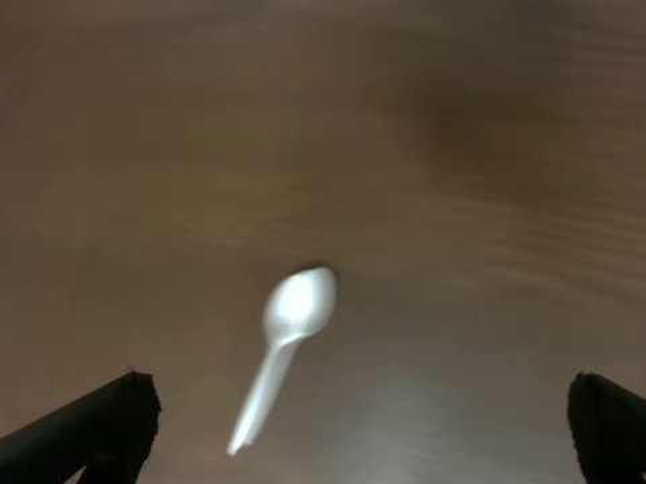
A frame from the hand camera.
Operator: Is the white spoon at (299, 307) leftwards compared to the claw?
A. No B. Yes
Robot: B
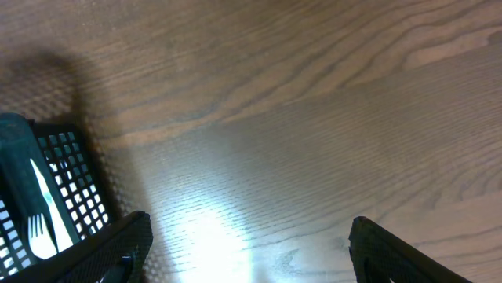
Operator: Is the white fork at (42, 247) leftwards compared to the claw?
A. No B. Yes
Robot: B
